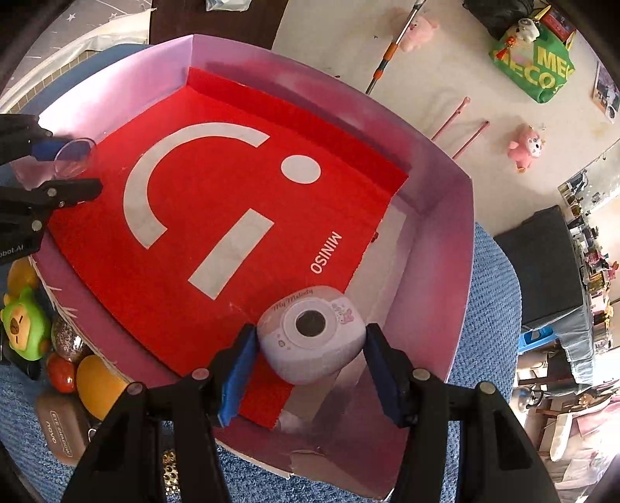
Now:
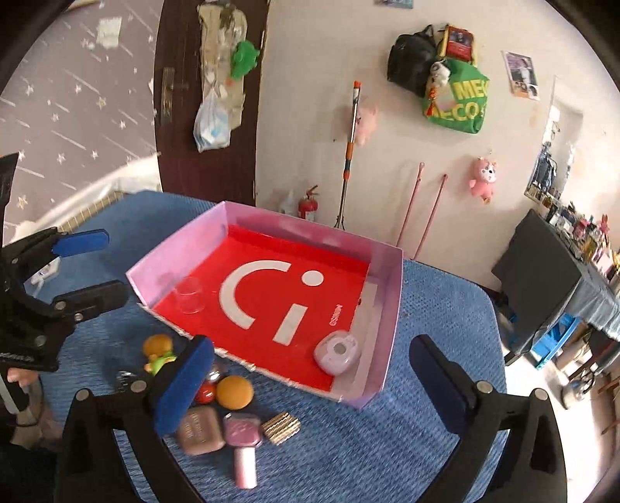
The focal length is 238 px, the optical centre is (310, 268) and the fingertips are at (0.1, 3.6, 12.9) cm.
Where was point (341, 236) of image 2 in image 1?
[371, 114]
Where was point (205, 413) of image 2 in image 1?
[65, 413]
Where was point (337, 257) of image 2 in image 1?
[354, 146]
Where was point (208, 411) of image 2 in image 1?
[68, 410]
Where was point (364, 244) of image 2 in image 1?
[405, 139]
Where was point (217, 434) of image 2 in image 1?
[83, 453]
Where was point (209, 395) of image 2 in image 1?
[69, 381]
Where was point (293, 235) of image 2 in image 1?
[291, 95]
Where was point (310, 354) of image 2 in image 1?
[253, 326]
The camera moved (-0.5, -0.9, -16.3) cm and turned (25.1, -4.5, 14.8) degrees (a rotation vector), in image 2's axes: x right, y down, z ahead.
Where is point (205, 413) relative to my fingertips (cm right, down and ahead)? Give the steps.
Same point in image 1: (65, 413)
Lens distortion: too large to triangulate
Depth by eye ≈ 18.0 cm
Right of the camera ≈ -10.1 cm
Down from the camera ≈ 13.9 cm
From the fingertips = (right, down, depth) - fingertips = (-10.1, 13.9, 18.0) - (0.1, 3.6, 12.9) = (-10.2, 10.3, 5.1) cm
Would the fingertips close on that exact spot? no
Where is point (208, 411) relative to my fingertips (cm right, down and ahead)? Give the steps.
Same point in image 1: (68, 410)
Lens distortion: too large to triangulate
Depth by eye ≈ 18.3 cm
Right of the camera ≈ -9.8 cm
Down from the camera ≈ 13.7 cm
From the fingertips = (right, down, depth) - fingertips = (-9.8, 13.7, 18.3) - (0.1, 3.6, 12.9) = (-9.9, 10.1, 5.4) cm
Would the fingertips close on that exact spot? no
